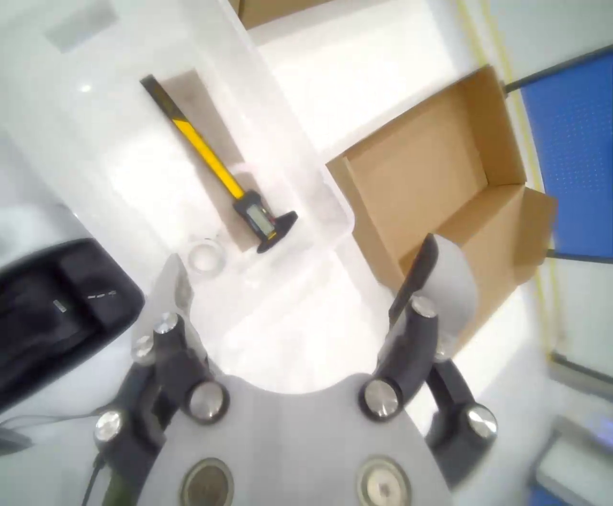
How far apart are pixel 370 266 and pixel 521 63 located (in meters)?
2.31

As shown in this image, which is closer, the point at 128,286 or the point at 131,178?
the point at 131,178

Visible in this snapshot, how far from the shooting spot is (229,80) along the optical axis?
27.4 cm

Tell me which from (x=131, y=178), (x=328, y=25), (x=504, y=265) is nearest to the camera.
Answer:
(x=131, y=178)

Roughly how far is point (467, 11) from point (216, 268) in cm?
239.5

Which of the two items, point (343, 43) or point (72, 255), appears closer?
point (343, 43)

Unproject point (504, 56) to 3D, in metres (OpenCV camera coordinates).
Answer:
(1.565, -1.433, 1.548)

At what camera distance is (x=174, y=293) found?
95 millimetres

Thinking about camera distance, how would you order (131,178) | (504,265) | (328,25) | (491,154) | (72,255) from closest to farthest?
(131,178)
(328,25)
(491,154)
(504,265)
(72,255)

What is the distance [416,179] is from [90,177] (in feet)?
1.47

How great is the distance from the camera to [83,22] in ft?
0.57

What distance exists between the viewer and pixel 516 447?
1249 mm

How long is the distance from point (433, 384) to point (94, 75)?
0.39m

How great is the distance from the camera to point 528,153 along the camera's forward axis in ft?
5.78

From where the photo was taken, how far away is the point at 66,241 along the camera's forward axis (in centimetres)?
58.5

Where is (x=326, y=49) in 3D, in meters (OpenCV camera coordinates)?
(0.040, -0.274, 0.309)

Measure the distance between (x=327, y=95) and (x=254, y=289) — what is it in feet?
0.95

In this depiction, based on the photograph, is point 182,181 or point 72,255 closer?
point 182,181

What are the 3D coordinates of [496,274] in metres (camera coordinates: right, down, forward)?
(0.408, 0.059, 0.453)

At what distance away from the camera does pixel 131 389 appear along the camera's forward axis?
7.4 cm

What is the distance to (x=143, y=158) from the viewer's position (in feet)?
0.84

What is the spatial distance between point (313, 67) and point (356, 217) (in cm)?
21.4

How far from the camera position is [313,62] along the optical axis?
305 millimetres
